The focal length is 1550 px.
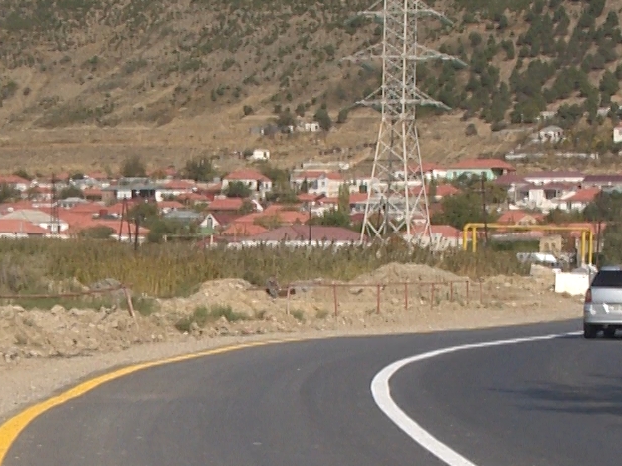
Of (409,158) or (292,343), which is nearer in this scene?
(292,343)

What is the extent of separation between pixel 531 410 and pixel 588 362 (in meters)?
8.79

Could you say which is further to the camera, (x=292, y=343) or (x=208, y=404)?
(x=292, y=343)

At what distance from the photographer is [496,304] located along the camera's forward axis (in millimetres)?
55017

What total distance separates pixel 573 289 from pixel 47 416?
49.7 meters

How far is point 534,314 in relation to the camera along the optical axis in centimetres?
5095

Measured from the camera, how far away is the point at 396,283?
172 ft

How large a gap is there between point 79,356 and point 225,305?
1204cm

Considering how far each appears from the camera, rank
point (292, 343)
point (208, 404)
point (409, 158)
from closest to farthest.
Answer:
point (208, 404), point (292, 343), point (409, 158)

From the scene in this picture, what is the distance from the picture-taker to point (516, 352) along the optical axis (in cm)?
2732

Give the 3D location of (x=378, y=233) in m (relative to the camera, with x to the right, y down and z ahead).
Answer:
(3.09, 0.05, 70.43)

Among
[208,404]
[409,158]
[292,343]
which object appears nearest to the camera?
[208,404]

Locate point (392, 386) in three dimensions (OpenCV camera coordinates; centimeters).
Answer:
(101, 190, 1914)

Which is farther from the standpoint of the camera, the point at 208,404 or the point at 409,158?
the point at 409,158

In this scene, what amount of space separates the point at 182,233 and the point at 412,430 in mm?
53630

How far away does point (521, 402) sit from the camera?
17.1 meters

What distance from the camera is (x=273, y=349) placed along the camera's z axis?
90.8 feet

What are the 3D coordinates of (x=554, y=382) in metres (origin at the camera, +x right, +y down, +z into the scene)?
(3.20, 1.97, 20.21)

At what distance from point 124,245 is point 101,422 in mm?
36047

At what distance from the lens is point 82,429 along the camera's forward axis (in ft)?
46.9

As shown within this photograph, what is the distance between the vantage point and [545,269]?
71.5 metres

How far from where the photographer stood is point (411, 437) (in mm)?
13569

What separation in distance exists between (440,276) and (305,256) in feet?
16.7
